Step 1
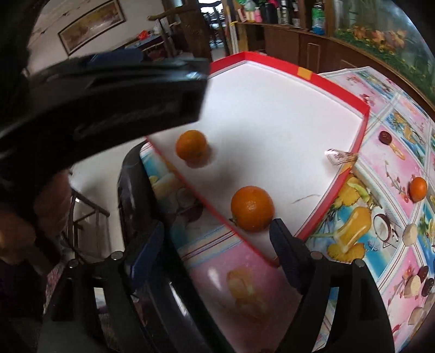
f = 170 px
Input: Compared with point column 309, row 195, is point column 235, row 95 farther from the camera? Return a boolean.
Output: true
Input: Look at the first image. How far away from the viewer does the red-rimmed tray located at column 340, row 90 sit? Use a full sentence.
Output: The red-rimmed tray located at column 340, row 90 sits 0.174 m from the camera.
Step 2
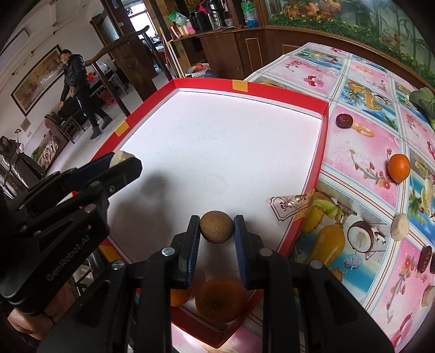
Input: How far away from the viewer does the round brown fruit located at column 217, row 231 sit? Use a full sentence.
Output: In this image, the depth of the round brown fruit located at column 217, row 231 is roughly 0.108 m.
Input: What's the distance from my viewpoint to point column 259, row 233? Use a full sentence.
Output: Along the camera's viewing axis, point column 259, row 233 is 0.129 m out.
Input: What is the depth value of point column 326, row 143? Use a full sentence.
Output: The scene depth at point column 326, row 143 is 0.164 m.
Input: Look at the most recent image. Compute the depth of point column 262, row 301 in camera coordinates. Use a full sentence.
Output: The distance from the camera to point column 262, row 301 is 0.103 m.
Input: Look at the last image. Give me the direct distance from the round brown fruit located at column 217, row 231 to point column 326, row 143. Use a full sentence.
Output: Measured point to point, the round brown fruit located at column 217, row 231 and point column 326, row 143 are 0.161 m apart.
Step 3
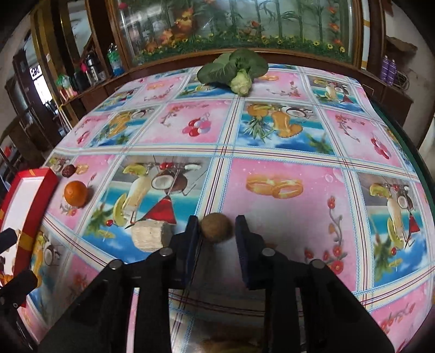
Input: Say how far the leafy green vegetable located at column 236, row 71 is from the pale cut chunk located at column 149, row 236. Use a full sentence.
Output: The direct distance between the leafy green vegetable located at column 236, row 71 and the pale cut chunk located at column 149, row 236 works out to 0.295 m.
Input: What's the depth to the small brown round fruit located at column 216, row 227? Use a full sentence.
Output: The distance between the lens and the small brown round fruit located at column 216, row 227 is 0.112 m.
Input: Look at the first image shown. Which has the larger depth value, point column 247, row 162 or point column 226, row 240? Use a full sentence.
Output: Of point column 247, row 162 and point column 226, row 240, the camera is farther from point column 247, row 162.
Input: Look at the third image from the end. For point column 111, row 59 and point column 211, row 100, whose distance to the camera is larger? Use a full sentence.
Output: Between point column 111, row 59 and point column 211, row 100, the more distant from the lens is point column 211, row 100.
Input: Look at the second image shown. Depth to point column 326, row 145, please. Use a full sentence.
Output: From the lens, point column 326, row 145 is about 0.162 m away.
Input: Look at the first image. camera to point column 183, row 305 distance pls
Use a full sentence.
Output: In camera coordinates, point column 183, row 305 has a depth of 0.106 m.
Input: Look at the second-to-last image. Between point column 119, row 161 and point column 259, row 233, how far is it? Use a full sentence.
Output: The Euclidean distance from point column 259, row 233 to point column 119, row 161 measures 0.131 m.
